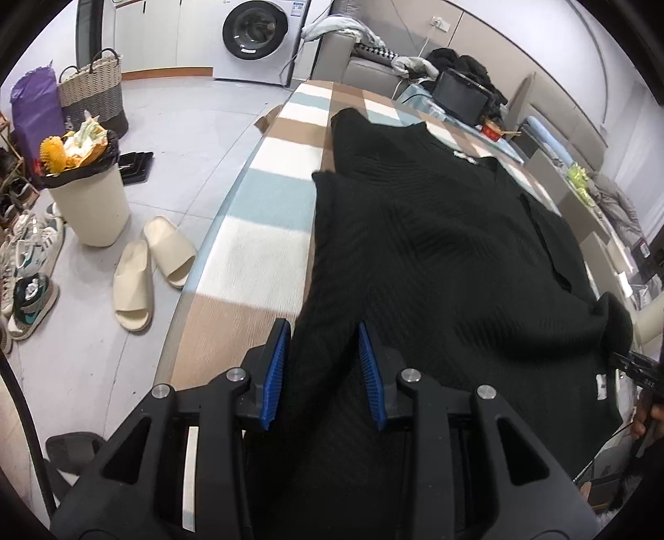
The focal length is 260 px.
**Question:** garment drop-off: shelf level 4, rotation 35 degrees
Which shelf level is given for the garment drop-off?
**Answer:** Shelf level 4

**Question:** Let me know the depth of the black sweater located at column 436, row 258. I need it in cm.
**Answer:** The depth is 18.5 cm.

**Question:** depth check: the point at column 335, row 286 vs the checked tabletop located at column 266, row 258, which is farther
**Answer:** I think the checked tabletop located at column 266, row 258.

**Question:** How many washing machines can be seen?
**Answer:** There is one washing machine.

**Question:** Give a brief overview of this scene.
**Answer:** A dark garment is spread out on a long covered table in a home, with the jaws of a gripper close to its near edge. A washing machine stands in the background, and shoes and a full trash bin are on the floor to the left. More clothes and other items are piled on the furniture at the far side.

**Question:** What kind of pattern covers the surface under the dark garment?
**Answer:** It has a checked pattern of white, tan and pale blue squares.

